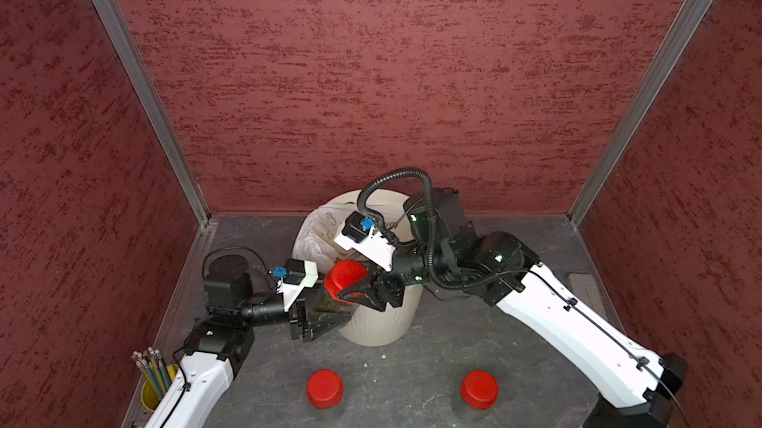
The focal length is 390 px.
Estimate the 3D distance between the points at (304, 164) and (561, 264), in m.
0.794
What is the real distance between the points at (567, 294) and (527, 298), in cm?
5.2
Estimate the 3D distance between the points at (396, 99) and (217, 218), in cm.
68.7
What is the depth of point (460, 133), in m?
1.028
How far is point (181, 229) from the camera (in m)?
1.152
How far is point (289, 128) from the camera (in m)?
1.025
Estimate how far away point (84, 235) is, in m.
0.761
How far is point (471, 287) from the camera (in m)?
0.461
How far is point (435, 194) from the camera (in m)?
0.502
